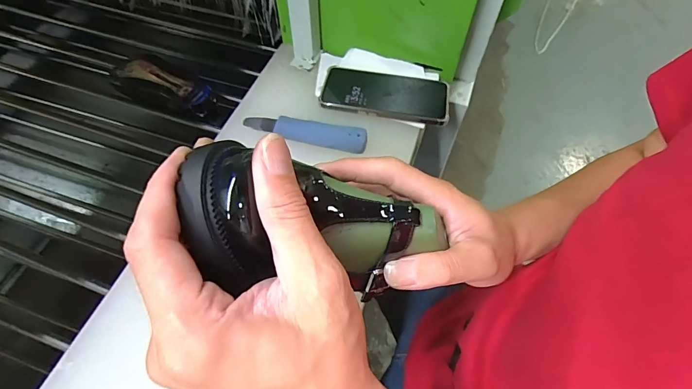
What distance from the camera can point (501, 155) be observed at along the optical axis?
137.8 centimetres

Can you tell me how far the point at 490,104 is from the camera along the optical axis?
5.273 feet

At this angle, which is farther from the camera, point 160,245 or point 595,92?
point 595,92

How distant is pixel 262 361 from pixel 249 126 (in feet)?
1.236

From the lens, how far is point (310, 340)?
0.535ft

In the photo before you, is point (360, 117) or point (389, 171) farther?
point (360, 117)

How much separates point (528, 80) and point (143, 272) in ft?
7.052

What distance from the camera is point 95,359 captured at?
348 mm

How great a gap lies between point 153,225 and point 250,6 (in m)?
0.502

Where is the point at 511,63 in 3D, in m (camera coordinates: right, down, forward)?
(0.819, -0.646, 1.897)

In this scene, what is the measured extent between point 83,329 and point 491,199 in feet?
4.036

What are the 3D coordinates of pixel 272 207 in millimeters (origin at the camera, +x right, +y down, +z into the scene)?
(-33, 6, 172)

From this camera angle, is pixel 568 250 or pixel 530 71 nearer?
pixel 568 250

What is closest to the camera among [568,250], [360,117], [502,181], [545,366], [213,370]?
[213,370]

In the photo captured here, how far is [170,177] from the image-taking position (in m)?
0.173

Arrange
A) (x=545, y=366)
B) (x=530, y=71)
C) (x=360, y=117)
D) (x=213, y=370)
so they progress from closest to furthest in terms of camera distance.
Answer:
(x=213, y=370) < (x=545, y=366) < (x=360, y=117) < (x=530, y=71)

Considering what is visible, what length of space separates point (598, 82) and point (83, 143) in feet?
7.360

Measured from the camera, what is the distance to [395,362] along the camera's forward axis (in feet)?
1.757

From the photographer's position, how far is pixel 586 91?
1.981m

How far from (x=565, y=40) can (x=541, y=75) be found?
213 mm

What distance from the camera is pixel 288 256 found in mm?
171

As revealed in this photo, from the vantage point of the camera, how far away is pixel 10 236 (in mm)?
826

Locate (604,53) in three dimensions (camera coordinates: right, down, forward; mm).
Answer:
(1333, -729, 1984)
